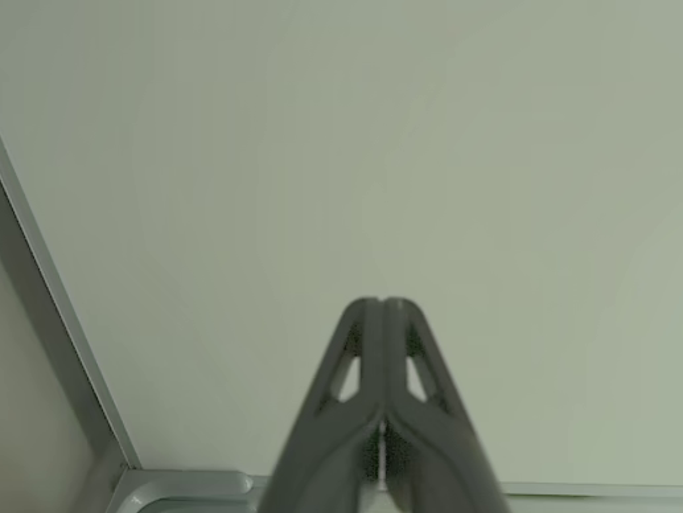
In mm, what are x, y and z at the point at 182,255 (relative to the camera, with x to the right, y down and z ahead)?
(-167, 0, 690)

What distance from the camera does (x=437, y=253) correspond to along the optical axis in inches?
25.78

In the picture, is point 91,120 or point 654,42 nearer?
point 654,42

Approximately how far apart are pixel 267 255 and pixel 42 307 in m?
0.341

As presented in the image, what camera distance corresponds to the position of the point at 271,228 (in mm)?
661

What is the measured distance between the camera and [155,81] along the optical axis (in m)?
0.590

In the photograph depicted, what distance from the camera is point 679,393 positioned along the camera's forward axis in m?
0.710

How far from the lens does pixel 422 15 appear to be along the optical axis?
534 mm

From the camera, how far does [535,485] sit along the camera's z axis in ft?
2.725

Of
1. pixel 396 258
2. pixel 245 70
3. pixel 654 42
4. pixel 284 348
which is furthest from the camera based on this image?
pixel 284 348

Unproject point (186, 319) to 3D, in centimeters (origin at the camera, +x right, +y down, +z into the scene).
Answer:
(-17.4, 7.2, 73.6)

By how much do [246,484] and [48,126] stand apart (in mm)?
528

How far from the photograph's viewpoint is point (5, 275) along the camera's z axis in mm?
764

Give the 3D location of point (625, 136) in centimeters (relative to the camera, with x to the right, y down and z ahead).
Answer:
(25.0, -10.5, 56.3)

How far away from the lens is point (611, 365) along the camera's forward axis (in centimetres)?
70.4

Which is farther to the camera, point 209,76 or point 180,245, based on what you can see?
point 180,245

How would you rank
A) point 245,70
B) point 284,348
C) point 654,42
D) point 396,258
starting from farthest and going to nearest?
point 284,348, point 396,258, point 245,70, point 654,42

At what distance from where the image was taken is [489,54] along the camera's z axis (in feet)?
1.785

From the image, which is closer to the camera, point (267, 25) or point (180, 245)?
point (267, 25)

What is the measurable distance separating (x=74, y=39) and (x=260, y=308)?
1.051ft

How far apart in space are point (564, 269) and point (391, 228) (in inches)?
7.09

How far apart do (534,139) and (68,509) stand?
74.7 cm

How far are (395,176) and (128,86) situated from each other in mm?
257
